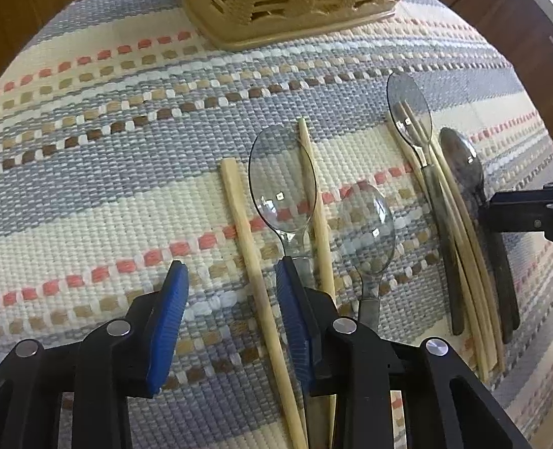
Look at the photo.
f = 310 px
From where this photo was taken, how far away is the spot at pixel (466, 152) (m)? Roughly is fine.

Around 0.20 meters.

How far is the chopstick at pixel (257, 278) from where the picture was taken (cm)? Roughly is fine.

Roughly 14 centimeters.

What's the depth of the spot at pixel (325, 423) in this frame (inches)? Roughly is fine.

I'd say 5 inches.

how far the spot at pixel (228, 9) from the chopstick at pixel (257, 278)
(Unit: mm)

It's about 140 millimeters.

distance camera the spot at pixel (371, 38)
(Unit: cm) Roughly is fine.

Roughly 20 centimeters.

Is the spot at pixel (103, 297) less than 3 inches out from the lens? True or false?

false

